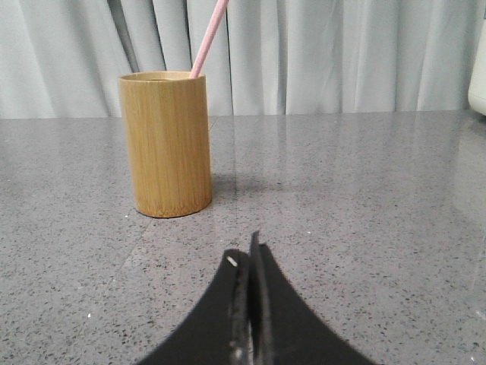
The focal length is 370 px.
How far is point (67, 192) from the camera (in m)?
0.44
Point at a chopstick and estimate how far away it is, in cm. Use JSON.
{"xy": [208, 36], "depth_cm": 32.1}
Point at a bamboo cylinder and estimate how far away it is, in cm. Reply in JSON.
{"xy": [167, 143], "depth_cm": 33.7}
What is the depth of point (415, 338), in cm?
21.6
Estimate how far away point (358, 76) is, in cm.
71.7
